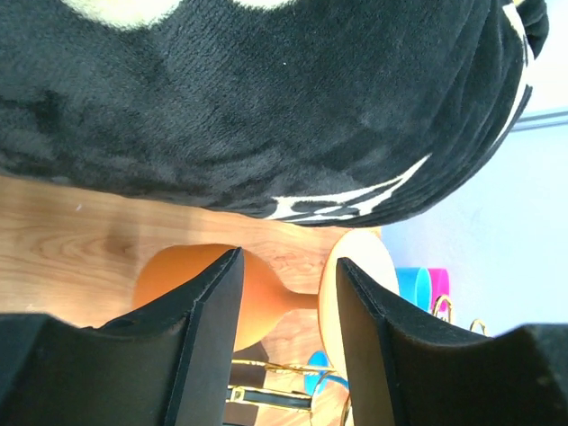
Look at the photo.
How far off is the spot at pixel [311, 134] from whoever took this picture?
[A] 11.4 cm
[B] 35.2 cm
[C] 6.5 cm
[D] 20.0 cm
D
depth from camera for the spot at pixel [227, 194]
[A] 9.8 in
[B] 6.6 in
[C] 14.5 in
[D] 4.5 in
A
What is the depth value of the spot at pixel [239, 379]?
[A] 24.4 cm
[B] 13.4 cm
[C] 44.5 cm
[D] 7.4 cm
C
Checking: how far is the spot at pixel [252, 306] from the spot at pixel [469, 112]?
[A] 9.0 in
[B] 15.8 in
A
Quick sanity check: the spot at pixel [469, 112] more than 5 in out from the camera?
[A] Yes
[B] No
A
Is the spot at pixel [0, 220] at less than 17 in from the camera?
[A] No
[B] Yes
B
